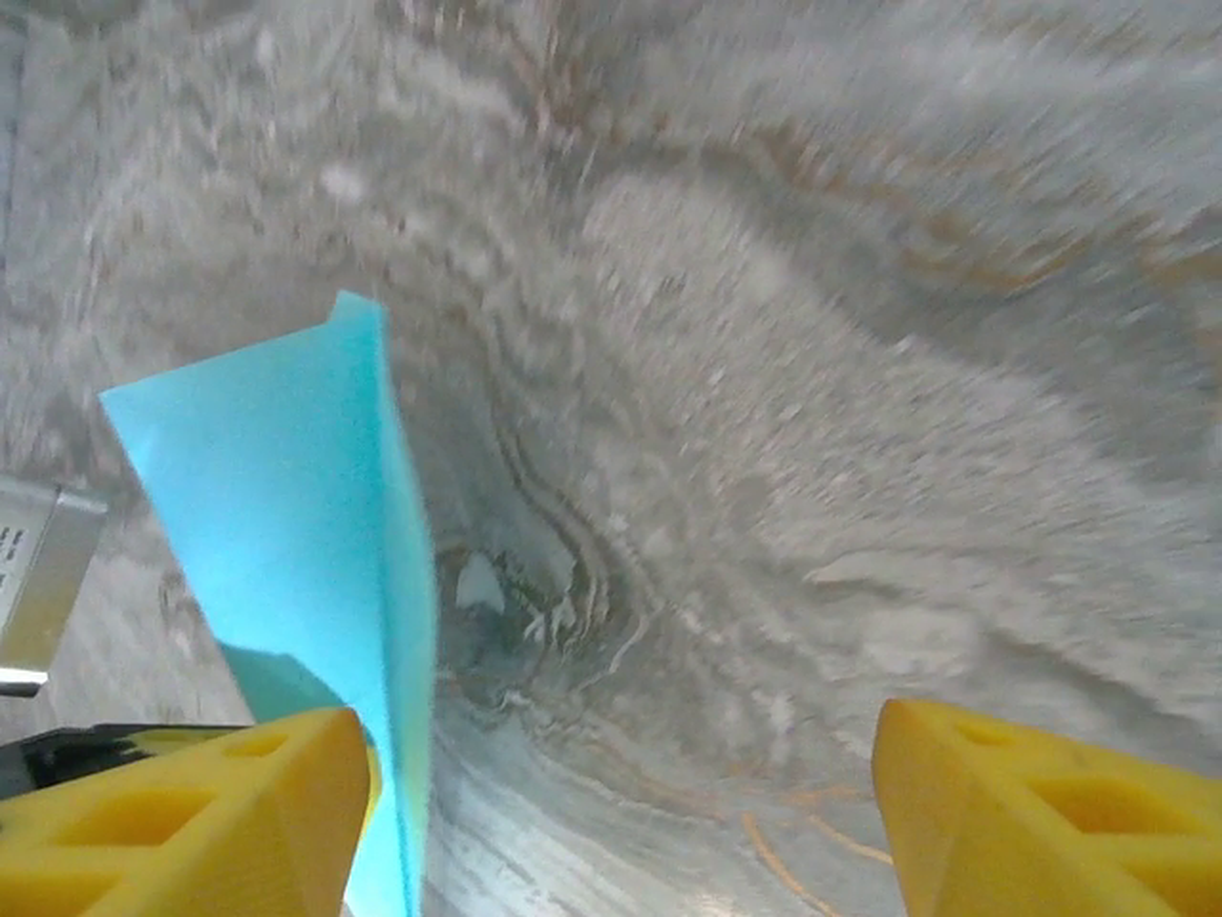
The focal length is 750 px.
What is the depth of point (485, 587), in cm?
23.6
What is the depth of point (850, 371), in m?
0.17
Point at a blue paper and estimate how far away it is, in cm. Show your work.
Pixel: (270, 457)
Endpoints: (239, 350), (427, 802)
Size in pixels = √((427 - 239)² + (802 - 350)²) = 490 px
True size ≈ 12.7 cm
Depth = focal length · true size / size in pixels = 750 · 12.7 / 490 = 19.4 cm
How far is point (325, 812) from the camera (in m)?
0.08
